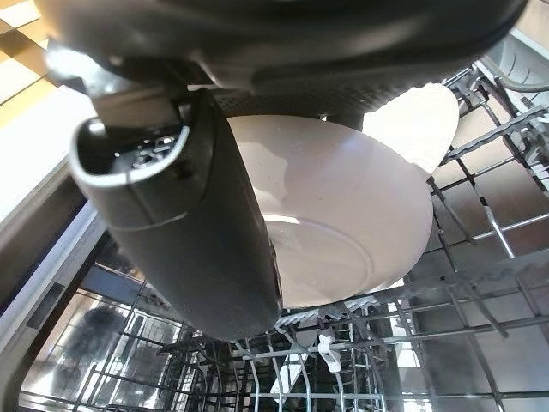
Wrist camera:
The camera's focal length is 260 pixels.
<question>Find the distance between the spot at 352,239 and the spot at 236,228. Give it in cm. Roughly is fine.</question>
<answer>Approximately 8 centimeters.</answer>
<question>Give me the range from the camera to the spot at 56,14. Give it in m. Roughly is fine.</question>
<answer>Maybe 0.04 meters.</answer>
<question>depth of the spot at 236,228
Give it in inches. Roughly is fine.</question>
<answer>Its depth is about 3 inches.</answer>
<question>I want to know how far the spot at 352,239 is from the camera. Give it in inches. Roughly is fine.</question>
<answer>Roughly 5 inches.</answer>
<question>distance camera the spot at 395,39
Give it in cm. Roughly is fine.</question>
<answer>Roughly 5 centimeters.</answer>
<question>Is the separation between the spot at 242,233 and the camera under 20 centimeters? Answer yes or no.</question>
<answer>yes</answer>
